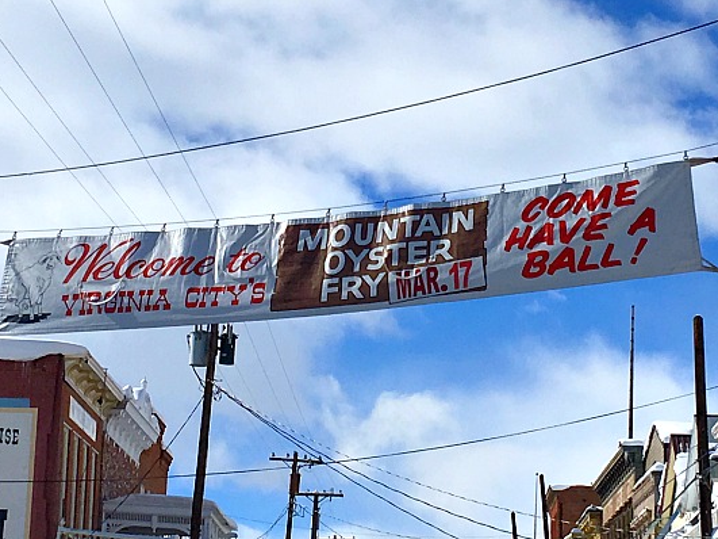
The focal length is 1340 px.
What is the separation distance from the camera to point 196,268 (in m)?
14.3

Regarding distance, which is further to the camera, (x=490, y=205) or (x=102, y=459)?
(x=102, y=459)

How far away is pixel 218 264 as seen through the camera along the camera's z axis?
561 inches

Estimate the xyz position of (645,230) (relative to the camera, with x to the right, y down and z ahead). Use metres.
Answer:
(2.70, -0.36, 12.55)

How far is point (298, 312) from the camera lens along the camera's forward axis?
13.9 metres

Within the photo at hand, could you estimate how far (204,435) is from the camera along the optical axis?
29684mm

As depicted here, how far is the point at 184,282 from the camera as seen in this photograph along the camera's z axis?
1429 centimetres

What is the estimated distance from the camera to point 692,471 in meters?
33.6

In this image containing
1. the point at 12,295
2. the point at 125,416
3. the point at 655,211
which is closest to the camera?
the point at 655,211

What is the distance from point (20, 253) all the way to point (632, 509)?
3640 cm

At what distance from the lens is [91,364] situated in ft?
108

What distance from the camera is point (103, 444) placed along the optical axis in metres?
36.4

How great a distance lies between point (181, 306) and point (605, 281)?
456 centimetres

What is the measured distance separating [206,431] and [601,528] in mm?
26592

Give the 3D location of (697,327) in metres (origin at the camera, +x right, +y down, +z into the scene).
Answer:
(6.19, 1.05, 24.37)

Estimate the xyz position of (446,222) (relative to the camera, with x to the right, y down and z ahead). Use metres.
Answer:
(0.89, -0.47, 13.47)

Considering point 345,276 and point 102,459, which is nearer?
point 345,276

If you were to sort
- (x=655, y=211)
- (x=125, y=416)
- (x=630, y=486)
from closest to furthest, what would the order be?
(x=655, y=211), (x=125, y=416), (x=630, y=486)

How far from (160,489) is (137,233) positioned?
3099 centimetres

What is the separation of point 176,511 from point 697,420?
1849cm

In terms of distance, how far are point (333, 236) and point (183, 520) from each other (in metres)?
26.1

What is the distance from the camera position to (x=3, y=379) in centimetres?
3176

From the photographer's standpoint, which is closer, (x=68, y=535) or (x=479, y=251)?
(x=479, y=251)
